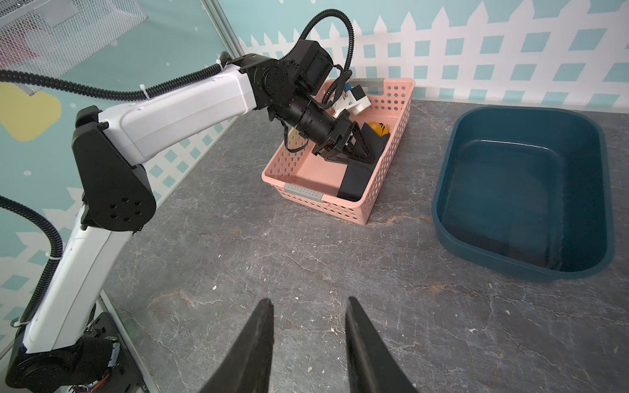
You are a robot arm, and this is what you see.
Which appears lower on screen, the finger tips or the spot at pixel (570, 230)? In the image, the finger tips appear lower than the spot at pixel (570, 230).
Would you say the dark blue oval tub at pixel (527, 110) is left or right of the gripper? Looks like right.
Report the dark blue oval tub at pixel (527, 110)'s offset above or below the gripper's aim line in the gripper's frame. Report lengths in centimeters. It's 3.6 cm up.
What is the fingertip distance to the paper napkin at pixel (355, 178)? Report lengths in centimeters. I estimate 35.1 cm.
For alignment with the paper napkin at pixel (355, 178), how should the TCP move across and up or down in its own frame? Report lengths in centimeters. You'd move 9.6 cm right and 8.9 cm down.
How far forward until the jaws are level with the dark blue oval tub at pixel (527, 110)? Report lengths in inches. 11.2 in more.
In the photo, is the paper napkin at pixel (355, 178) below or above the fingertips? In the photo, the paper napkin at pixel (355, 178) is above the fingertips.
